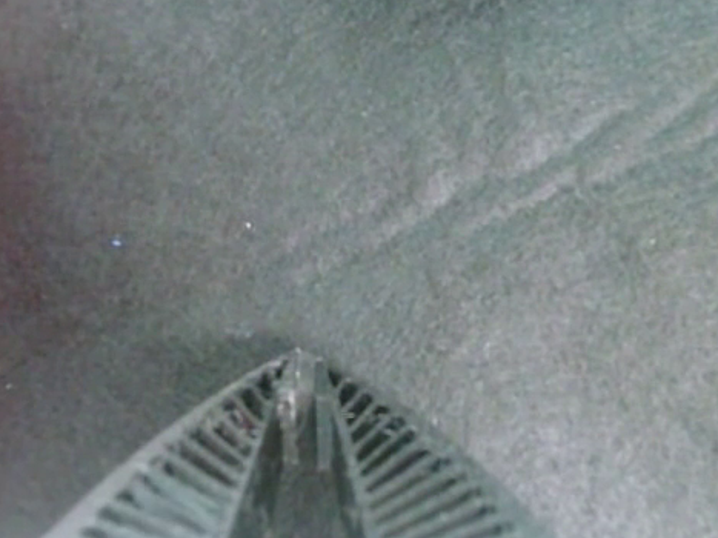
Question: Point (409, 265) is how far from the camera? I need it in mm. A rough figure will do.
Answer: 139 mm

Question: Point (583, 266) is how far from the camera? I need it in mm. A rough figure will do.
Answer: 136 mm

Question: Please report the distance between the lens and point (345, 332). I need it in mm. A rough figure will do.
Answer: 139 mm

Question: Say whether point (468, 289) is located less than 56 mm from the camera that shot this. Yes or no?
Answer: No

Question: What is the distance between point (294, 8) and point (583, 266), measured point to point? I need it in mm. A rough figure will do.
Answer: 80 mm

